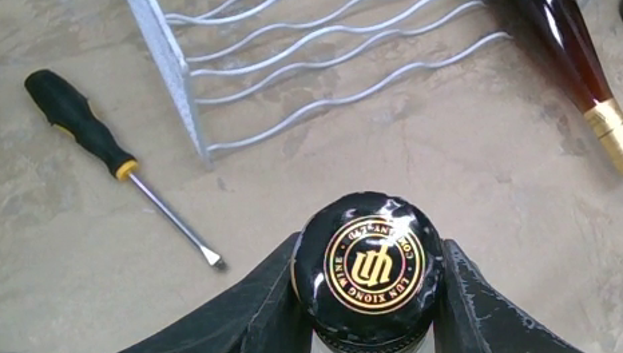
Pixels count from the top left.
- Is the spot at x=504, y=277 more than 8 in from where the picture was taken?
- yes
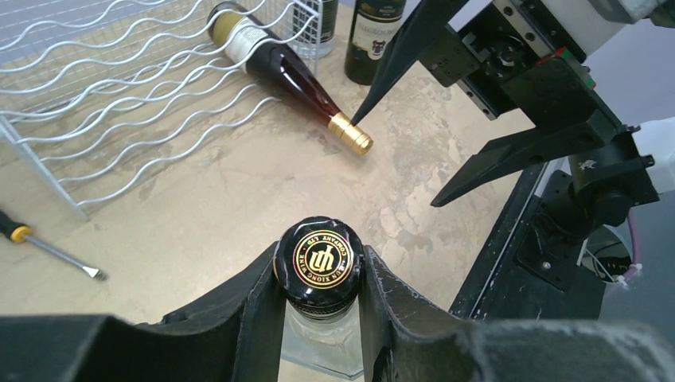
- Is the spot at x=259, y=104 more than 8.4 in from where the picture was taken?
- yes
